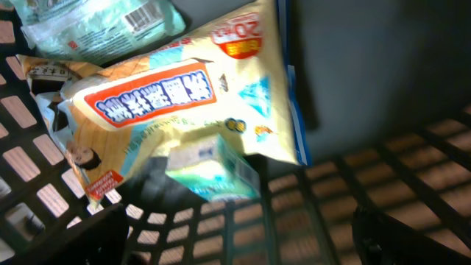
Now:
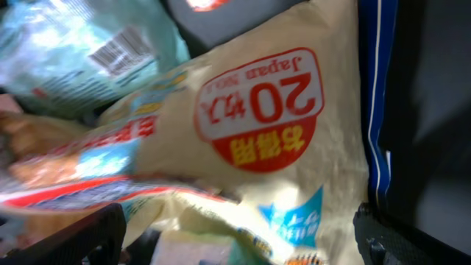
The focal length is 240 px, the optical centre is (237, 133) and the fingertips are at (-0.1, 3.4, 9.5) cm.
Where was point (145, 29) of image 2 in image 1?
[157, 3]
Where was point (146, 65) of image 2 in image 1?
[157, 25]
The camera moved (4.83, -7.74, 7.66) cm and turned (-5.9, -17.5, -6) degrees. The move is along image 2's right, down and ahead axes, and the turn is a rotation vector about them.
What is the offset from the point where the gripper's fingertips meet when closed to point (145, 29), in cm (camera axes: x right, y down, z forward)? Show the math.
In image 1: (157, 3)
Lens distortion: small
Corrected for the turn = (157, 3) rotated by (5.9, 17.5, 6) degrees = (246, -28)
Parallax in x = 246 - 145 = 101 px
Pixels from centre = 246 - 237 = 9 px
Depth = (focal length × move right - pixels from centre × move ahead) / parallax = (240 × 4.83 - 9 × 7.66) / 101 = (1159.2 - 68.94) / 101 = 1090.26 / 101 = 10.8 cm
Right of the camera = (x - centre x) × depth / focal length = (145 - 237) × 10.8 / 240 = -4.1 cm
Down from the camera = (y - centre y) × depth / focal length = (29 - 133) × 10.8 / 240 = -4.7 cm
Offset = (right, down, depth) - fingertips = (-4.1, -4.7, 10.8) - (-0.1, 3.4, 9.5) = (-4.0, -8.1, 1.3) cm
Between the fingers? no
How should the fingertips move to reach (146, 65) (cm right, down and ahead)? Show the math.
In image 1: (157, 25)
Lens distortion: small
Corrected for the turn = (157, 25) rotated by (5.9, 17.5, 6) degrees = (244, -5)
Parallax in x = 244 - 146 = 98 px
Pixels from centre = 244 - 237 = 7 px
Depth = (focal length × move right - pixels from centre × move ahead) / parallax = (240 × 4.83 - 7 × 7.66) / 98 = (1159.2 - 53.62) / 98 = 1105.58 / 98 = 11.3 cm
Right of the camera = (x - centre x) × depth / focal length = (146 - 237) × 11.3 / 240 = -4.3 cm
Down from the camera = (y - centre y) × depth / focal length = (65 - 133) × 11.3 / 240 = -3.2 cm
Offset = (right, down, depth) - fingertips = (-4.3, -3.2, 11.3) - (-0.1, 3.4, 9.5) = (-4.2, -6.6, 1.8) cm
Between the fingers? no
